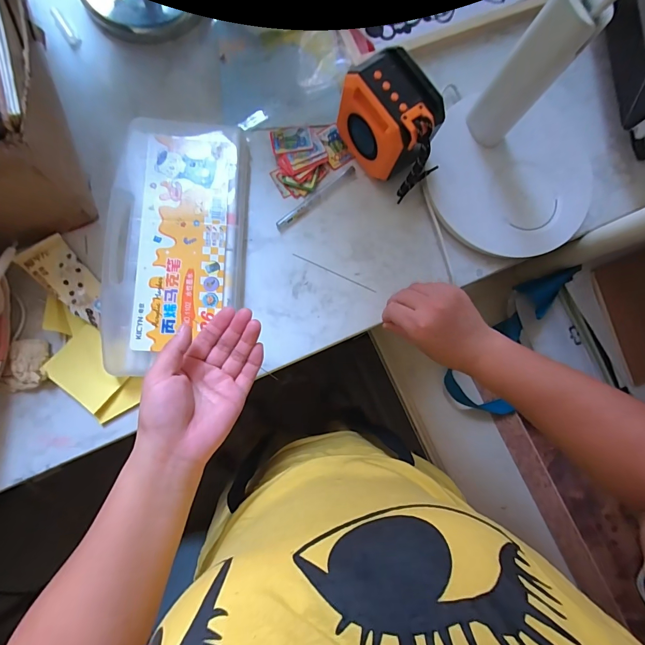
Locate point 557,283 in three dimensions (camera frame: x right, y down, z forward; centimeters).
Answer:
(33.8, -5.5, 52.0)

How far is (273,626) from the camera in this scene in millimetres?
187

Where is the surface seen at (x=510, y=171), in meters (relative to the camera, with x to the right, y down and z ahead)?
(0.235, -0.190, 0.453)

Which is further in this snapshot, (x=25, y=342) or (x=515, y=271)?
(x=515, y=271)

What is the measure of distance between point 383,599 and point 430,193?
16.08 inches

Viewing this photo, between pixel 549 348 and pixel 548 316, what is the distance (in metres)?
0.054

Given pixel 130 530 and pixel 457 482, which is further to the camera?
pixel 457 482

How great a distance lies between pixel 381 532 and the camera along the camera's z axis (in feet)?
0.744

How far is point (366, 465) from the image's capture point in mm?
366

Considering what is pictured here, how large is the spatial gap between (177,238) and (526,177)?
42.8 cm

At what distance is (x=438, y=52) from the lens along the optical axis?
485 mm

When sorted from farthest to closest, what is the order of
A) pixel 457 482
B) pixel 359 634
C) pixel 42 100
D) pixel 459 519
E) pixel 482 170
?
pixel 457 482 → pixel 482 170 → pixel 42 100 → pixel 459 519 → pixel 359 634

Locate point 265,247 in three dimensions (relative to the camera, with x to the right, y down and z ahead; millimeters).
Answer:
(-68, -90, 432)

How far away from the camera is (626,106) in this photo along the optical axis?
45.1 centimetres

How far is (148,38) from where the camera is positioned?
1.480 ft

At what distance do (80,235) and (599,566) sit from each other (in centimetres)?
87.4

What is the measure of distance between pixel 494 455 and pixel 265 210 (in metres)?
0.516

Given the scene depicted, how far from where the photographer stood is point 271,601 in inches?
7.74

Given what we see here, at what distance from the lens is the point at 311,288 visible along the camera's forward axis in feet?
1.414

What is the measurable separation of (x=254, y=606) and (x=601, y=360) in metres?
0.580

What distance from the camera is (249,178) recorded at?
0.435 m

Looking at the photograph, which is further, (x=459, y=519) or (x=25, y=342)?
(x=25, y=342)

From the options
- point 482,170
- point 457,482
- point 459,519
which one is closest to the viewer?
point 459,519
